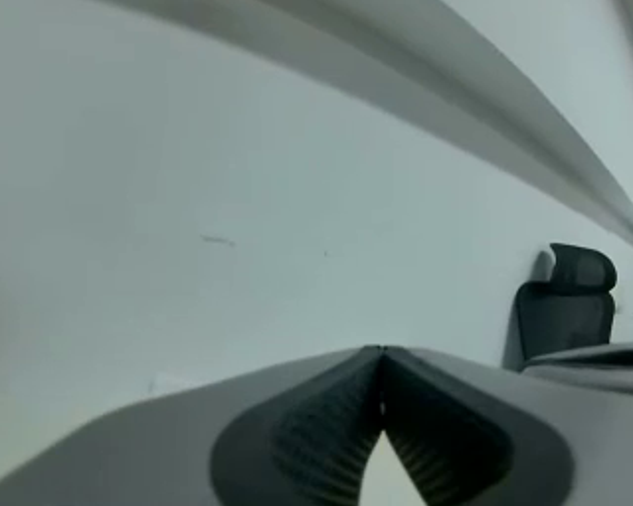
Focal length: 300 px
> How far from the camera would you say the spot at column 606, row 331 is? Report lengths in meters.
0.827 m.
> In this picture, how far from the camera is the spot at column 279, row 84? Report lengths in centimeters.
I'd estimate 43.2 cm.
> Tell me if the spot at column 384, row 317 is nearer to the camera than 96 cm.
yep
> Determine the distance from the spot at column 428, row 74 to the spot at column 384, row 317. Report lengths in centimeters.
Just about 53.6 cm.
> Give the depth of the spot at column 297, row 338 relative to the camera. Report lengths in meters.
Its depth is about 0.520 m.
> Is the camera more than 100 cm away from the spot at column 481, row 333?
nope
